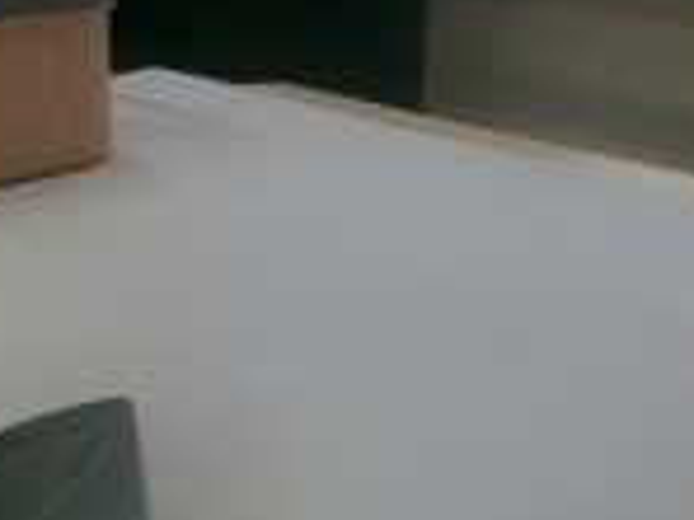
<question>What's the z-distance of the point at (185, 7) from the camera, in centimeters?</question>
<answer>125.7 centimeters</answer>
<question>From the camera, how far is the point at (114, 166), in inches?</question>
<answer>21.1 inches</answer>
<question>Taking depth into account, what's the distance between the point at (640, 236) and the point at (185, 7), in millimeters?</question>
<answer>917 millimeters</answer>
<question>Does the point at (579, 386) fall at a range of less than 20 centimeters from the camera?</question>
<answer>No</answer>
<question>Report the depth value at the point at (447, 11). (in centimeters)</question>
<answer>184.5 centimeters</answer>
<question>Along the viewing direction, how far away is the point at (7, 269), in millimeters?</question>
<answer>414 millimeters</answer>
